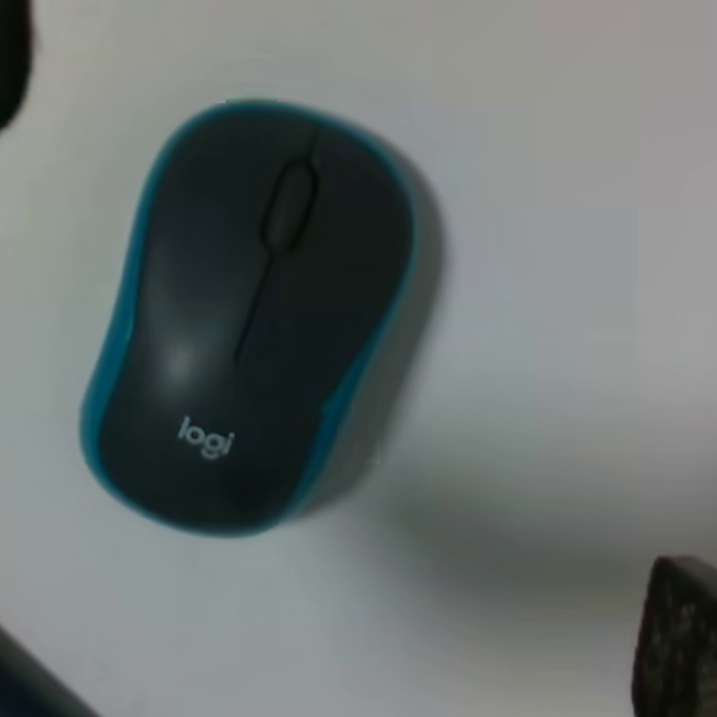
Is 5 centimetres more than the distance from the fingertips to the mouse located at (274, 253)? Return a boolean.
False

